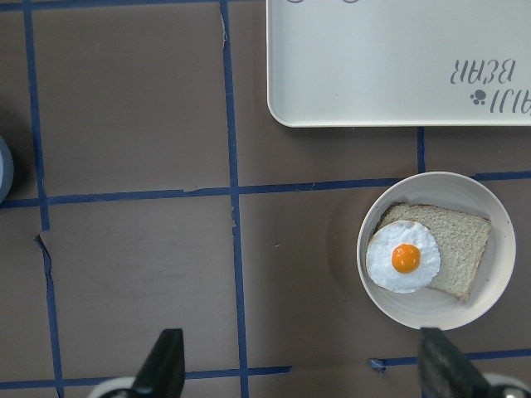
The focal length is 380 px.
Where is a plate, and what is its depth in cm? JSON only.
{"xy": [426, 307], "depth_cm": 49.6}
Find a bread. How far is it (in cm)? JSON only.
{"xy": [460, 232], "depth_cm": 48.1}
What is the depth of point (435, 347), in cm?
13.1
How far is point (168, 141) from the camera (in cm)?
48.5
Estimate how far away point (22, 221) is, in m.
0.487
